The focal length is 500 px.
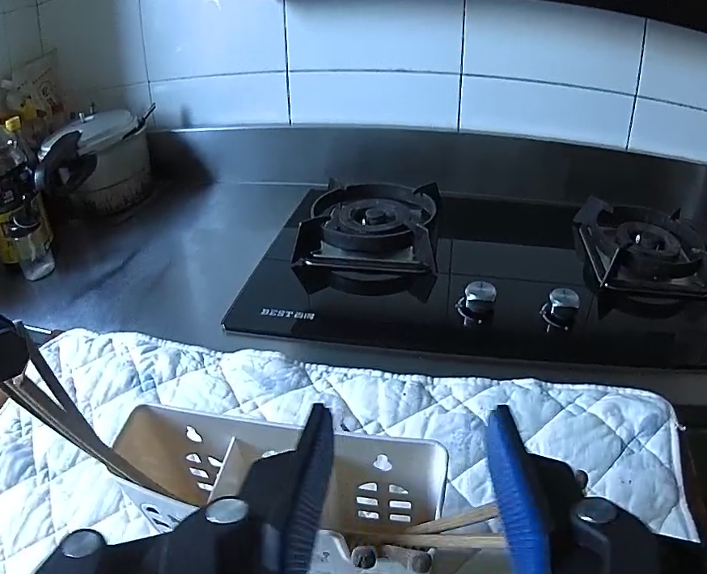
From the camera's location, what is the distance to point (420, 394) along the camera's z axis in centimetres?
47.4

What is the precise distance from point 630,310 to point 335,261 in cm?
41.8

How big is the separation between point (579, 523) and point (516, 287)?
2.017ft

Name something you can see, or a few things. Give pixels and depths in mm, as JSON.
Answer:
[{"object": "white utensil holder", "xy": [383, 470], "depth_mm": 280}, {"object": "steel desk", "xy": [147, 261], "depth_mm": 768}, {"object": "gas stove", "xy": [488, 261], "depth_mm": 714}]

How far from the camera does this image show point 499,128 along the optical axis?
861mm

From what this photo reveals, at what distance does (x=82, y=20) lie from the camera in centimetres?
88.7

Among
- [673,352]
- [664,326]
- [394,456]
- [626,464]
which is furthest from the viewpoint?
[664,326]

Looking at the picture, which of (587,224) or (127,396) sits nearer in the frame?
(127,396)

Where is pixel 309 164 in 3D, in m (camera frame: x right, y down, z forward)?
(-0.089, -0.239, 0.956)

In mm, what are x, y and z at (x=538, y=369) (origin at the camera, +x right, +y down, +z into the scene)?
(207, 93, 529)

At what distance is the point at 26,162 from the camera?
73.1cm

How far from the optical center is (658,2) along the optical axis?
23.43 inches

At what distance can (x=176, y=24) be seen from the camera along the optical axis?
86.7cm

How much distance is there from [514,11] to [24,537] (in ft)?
3.236

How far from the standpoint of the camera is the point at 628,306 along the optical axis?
0.606 m

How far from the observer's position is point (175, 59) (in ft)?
2.986

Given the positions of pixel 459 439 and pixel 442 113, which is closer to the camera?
pixel 459 439

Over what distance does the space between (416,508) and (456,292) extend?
400mm
